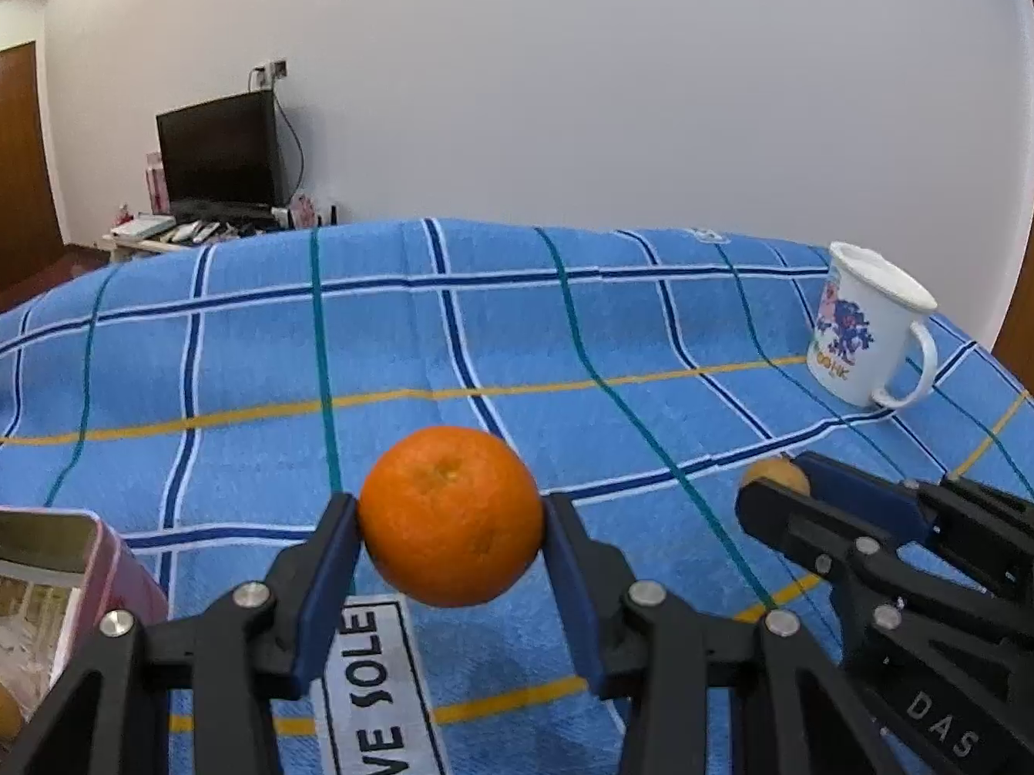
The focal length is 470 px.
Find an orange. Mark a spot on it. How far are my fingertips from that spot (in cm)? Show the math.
Where the fingertips would meet: pixel (449, 508), depth ~ 13.1 cm
Orange: pixel (451, 525), depth ~ 10.0 cm
Forward = object depth - fingertip depth = 10.0 - 13.1 = -3.1 cm
Right of the fingertips ~ 0.0 cm
Down from the fingertips ~ -0.4 cm
Straight-line distance = sqrt(forward**2 + right**2 + down**2) = sqrt((-3.1)**2 + 0.0**2 + (-0.4)**2) = 3.1 cm
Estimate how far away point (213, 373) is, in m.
0.241
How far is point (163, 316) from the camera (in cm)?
25.1
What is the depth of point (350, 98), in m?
1.319
